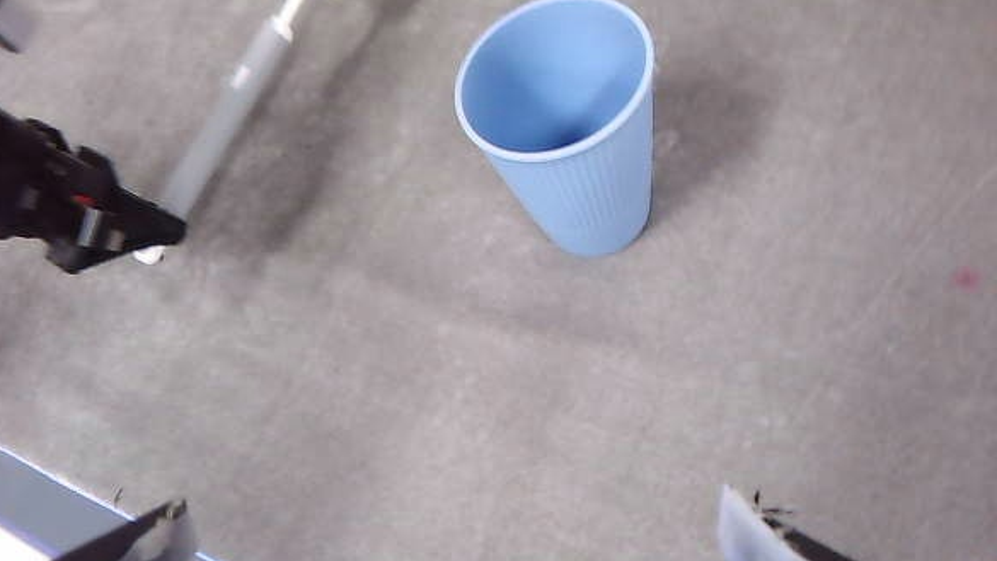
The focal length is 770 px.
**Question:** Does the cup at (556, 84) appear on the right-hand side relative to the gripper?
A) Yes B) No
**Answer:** A

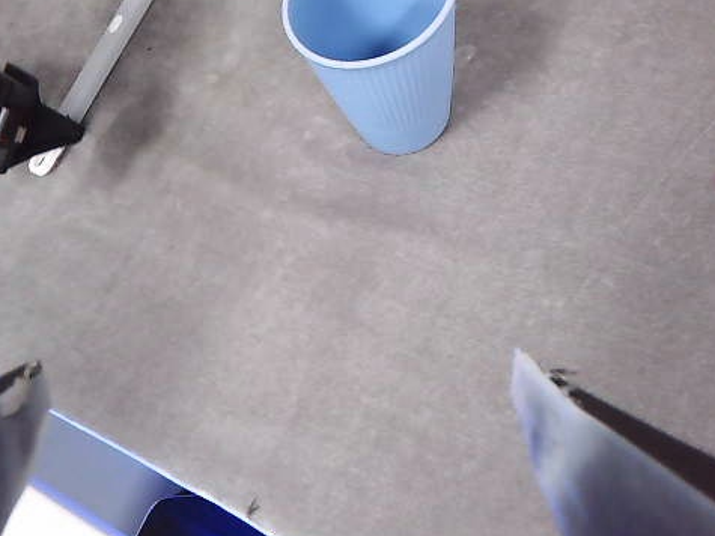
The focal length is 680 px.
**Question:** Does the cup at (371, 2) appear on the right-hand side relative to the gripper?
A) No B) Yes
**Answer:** B

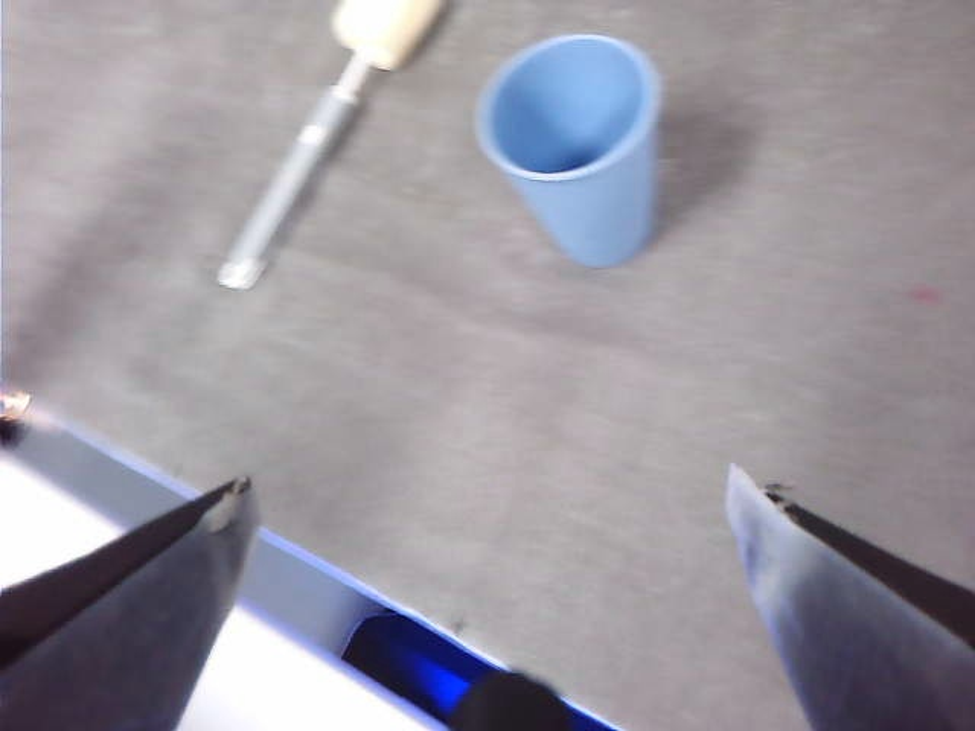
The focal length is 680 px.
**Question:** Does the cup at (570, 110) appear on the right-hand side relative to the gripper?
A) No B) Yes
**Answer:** B

